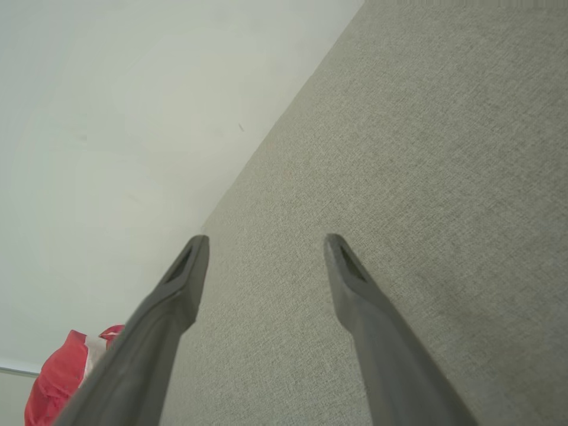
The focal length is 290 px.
- Where along the depth axis is the garment at x=60, y=379, counting from the camera?
- 42 cm
- How far is the point at x=464, y=144 from where the picture was taken?
- 16 cm
- Is the separation between the point at x=257, y=411 and the camera under 9.4 cm?
- No
- Please tell me the depth of the point at x=25, y=337 as seen from the camera.
- 84 cm
